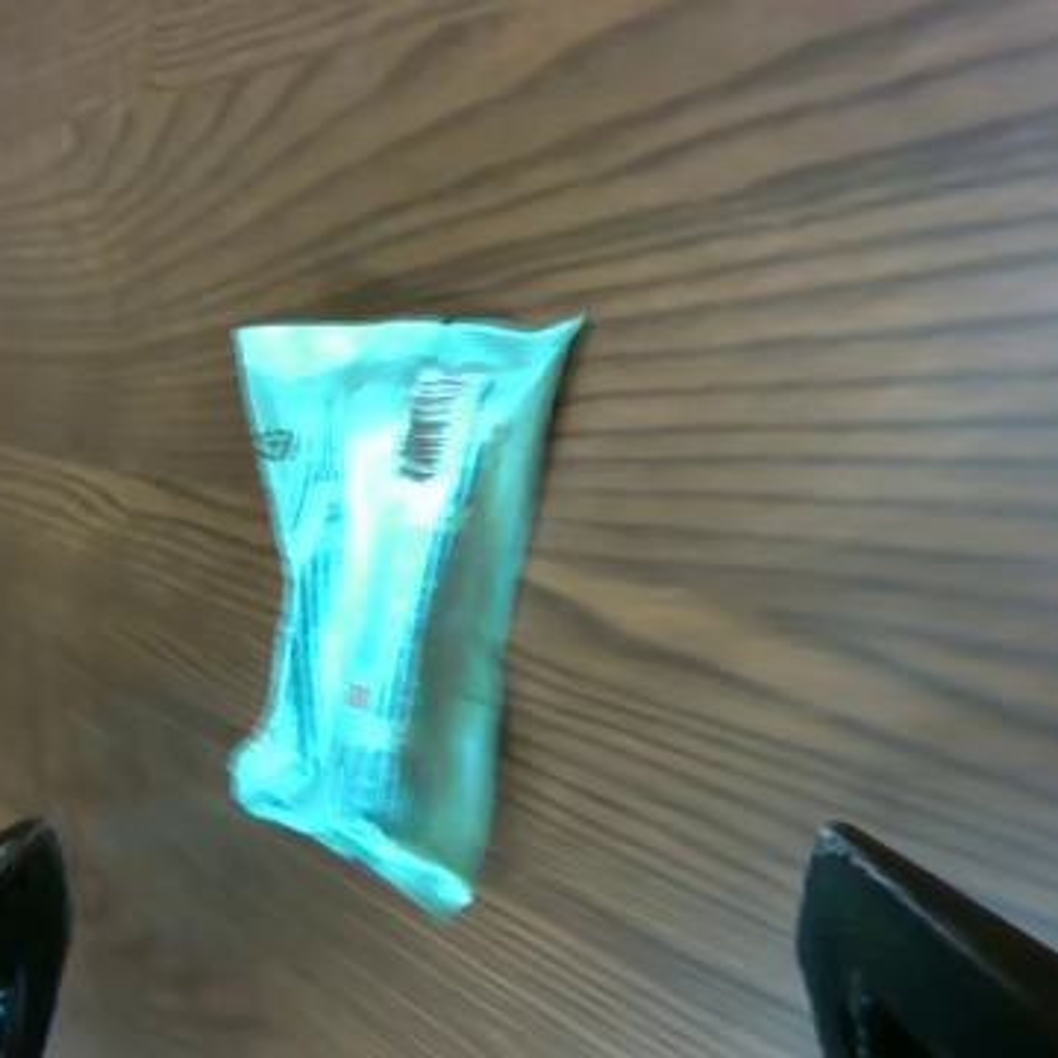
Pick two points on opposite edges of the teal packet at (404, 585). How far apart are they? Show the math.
Physical size ≈ 12.3 cm
Edge pixels: (400, 888), (408, 321)
Size in pixels = √((408 − 400)² + (888 − 321)²) = 567 px
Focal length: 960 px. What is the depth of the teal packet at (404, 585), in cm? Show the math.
Depth = focal length × physical size ÷ size in pixels = 960 × 12.3 ÷ 567 = 20.8 cm
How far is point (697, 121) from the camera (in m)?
0.181
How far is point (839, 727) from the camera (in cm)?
17.1
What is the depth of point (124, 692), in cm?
34.5
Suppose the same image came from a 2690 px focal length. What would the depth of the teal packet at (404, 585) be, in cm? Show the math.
Depth = focal length × physical size ÷ size in pixels = 2690 × 12.3 ÷ 567 = 58.4 cm
